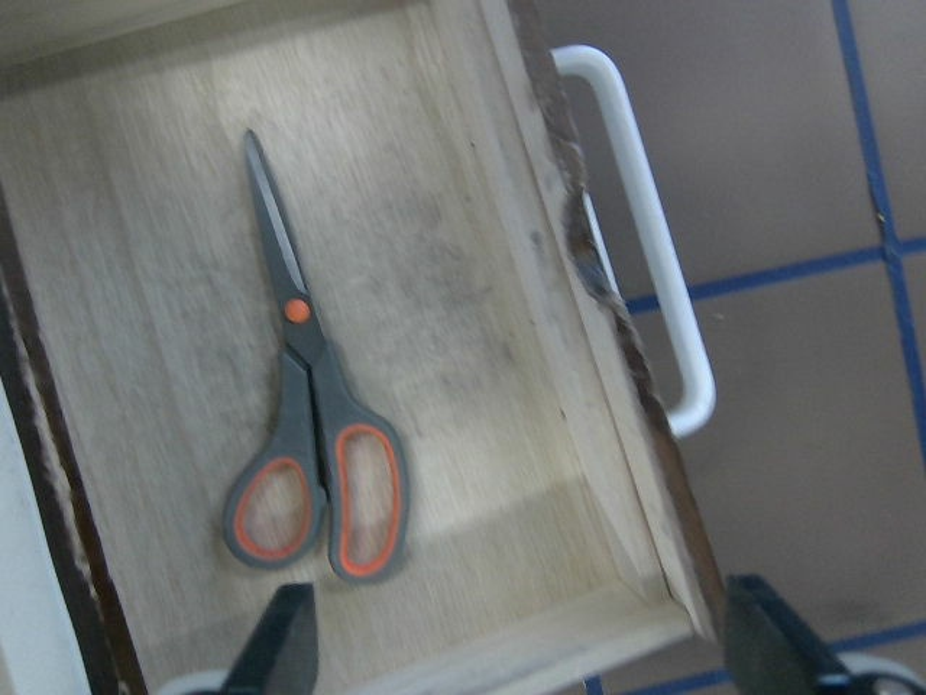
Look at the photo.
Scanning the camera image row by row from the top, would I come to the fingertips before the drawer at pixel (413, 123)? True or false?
false

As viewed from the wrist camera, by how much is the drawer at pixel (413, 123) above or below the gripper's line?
14.3 cm up

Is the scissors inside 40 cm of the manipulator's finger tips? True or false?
true

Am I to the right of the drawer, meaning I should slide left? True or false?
true

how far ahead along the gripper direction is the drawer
15.4 cm

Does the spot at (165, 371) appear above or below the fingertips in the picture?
above

